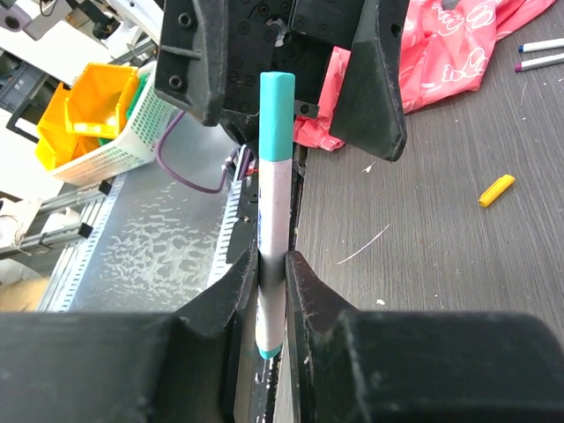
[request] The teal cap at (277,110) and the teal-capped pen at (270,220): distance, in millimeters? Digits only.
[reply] 40
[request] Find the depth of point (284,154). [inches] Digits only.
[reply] 4.8
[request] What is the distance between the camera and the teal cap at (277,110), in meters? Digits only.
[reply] 0.117
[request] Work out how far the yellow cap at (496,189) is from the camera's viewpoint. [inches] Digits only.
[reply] 14.5
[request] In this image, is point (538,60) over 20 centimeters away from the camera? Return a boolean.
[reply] true
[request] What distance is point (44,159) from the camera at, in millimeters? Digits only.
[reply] 795
